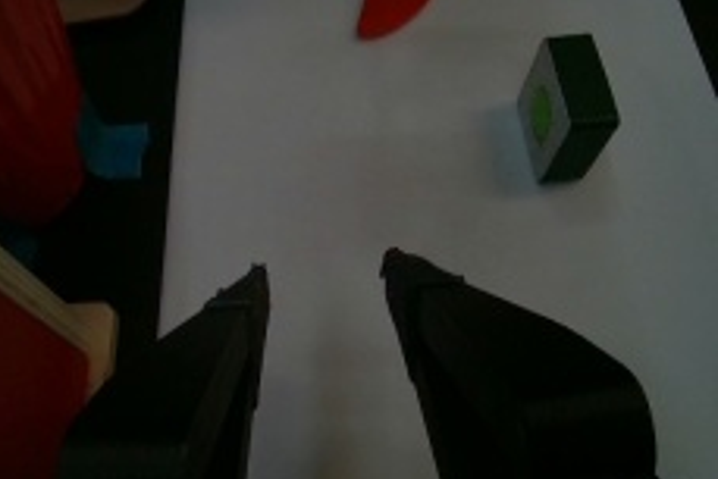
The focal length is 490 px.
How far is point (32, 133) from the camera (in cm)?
17.7
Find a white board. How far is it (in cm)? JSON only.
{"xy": [324, 173], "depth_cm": 21.3}
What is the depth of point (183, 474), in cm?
7.0
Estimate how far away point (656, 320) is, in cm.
18.6
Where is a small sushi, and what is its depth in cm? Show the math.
Position in the image: (569, 104)
Opposite edges: (526, 119), (611, 97)
Size in the image = sqrt((611 - 526)**2 + (119 - 97)**2) = 88 px
True size ~ 3.4 cm
Depth = focal length * true size / size in the image = 490 * 3.4 / 88 = 18.9 cm
